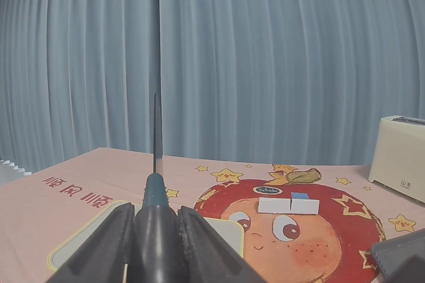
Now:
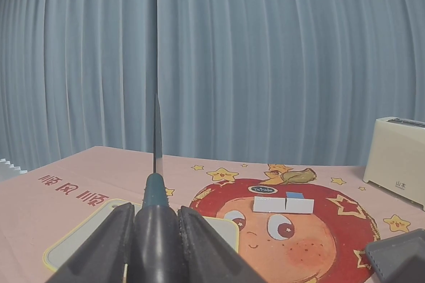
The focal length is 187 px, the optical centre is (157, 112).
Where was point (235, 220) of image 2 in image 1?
[240, 222]
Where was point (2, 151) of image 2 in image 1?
[6, 153]
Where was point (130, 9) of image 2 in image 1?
[132, 10]
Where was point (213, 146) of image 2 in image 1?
[217, 147]
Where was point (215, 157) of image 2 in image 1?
[220, 157]
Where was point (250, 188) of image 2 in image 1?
[255, 189]
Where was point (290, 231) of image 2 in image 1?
[295, 232]
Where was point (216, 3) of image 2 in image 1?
[218, 3]
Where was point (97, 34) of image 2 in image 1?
[99, 36]
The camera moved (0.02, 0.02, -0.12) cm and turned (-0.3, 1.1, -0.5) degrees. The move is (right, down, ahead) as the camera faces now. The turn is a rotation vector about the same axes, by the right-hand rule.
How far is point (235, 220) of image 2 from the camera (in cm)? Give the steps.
Same point in image 1: (240, 222)
Lens distortion: too large to triangulate
Depth by eye: about 28.3 cm
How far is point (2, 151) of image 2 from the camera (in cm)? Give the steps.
Same point in image 1: (6, 153)
Lens distortion: too large to triangulate
Depth by eye: about 233.5 cm
